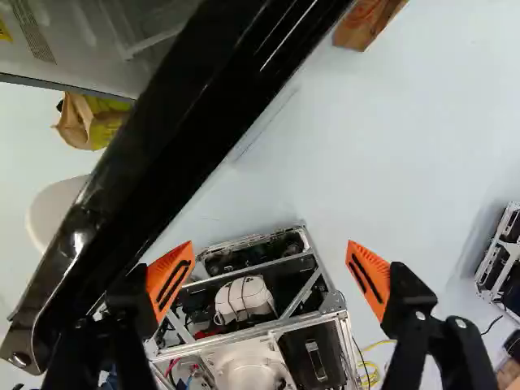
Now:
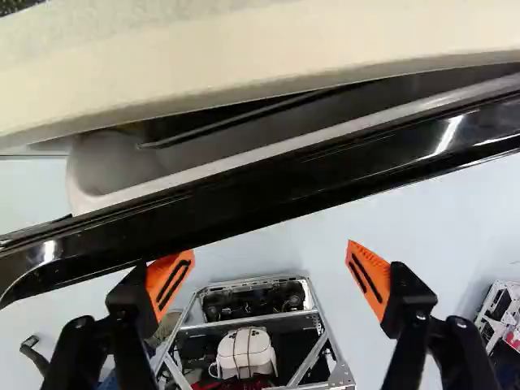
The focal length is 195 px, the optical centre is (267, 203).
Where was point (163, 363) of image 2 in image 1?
[166, 318]
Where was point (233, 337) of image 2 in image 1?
[229, 286]
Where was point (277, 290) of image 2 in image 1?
[275, 242]
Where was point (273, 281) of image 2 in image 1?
[270, 235]
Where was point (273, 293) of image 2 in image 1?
[272, 246]
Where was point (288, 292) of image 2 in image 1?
[286, 243]
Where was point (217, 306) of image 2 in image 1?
[219, 265]
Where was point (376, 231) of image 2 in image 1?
[371, 166]
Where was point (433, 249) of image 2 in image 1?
[437, 177]
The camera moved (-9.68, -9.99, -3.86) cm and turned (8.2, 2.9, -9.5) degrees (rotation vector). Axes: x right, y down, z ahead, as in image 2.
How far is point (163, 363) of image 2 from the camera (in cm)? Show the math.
Same point in image 1: (166, 318)
Lens distortion: small
Without the rotation = (166, 318) rotated by (-8.2, -2.9, 9.5) degrees = (120, 341)
Shift in x = 120 - 163 = -43 px
Pixels from centre = 120 - 267 = -147 px
Depth = (focal length × move right - pixels from centre × move ahead) / shift = (195 × (-9.68) - (-147) × (-3.86)) / (-43) = (-1887.6 - 567.42) / (-43) = -2455.02 / (-43) = 57.1 cm
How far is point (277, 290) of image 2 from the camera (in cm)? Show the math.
Same point in image 1: (275, 242)
Lens distortion: small
Without the rotation = (275, 242) rotated by (-8.2, -2.9, 9.5) degrees = (256, 272)
Shift in x = 256 - 277 = -21 px
Pixels from centre = 256 - 267 = -11 px
Depth = (focal length × move right - pixels from centre × move ahead) / shift = (195 × (-9.68) - (-11) × (-3.86)) / (-21) = (-1887.6 - 42.46) / (-21) = -1930.06 / (-21) = 91.9 cm
